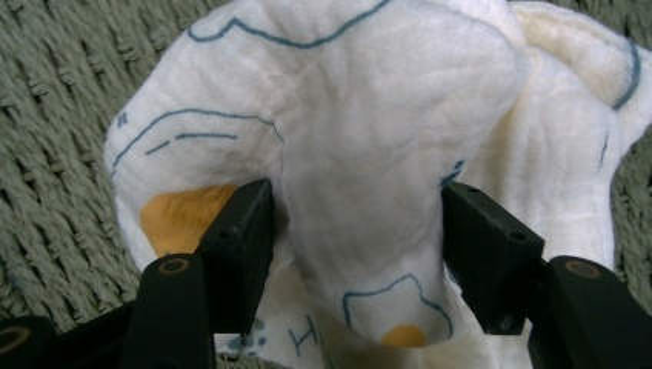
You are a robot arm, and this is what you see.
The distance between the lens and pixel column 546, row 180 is 0.094 m.
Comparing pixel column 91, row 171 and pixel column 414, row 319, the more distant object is pixel column 91, row 171.
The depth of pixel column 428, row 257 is 0.090 m.
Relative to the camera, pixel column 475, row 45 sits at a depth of 0.080 m.
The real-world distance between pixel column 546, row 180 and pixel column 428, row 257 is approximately 0.041 m.
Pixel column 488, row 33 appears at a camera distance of 0.081 m.
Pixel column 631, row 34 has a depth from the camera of 0.089 m.
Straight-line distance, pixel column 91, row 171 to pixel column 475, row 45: 0.127 m.
